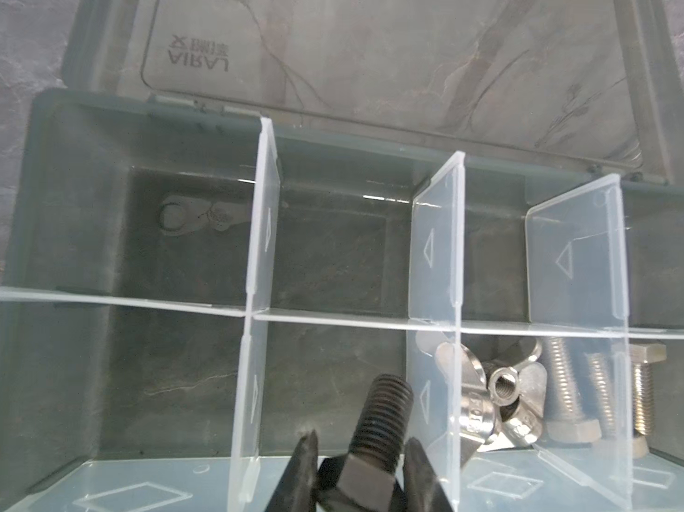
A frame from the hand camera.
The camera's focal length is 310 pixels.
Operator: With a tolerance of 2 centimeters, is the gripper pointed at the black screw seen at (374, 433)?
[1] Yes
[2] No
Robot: [1] Yes
